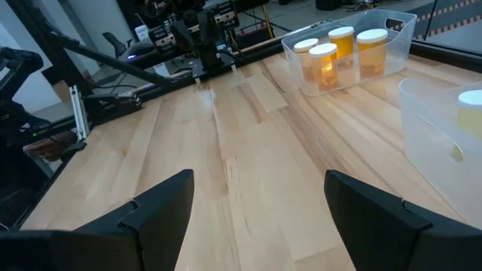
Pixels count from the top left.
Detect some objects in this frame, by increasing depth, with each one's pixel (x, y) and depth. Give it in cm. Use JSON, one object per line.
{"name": "clear plastic bin", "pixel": [449, 156], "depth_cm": 19.5}
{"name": "clear plastic bin", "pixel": [400, 25], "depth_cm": 41.7}

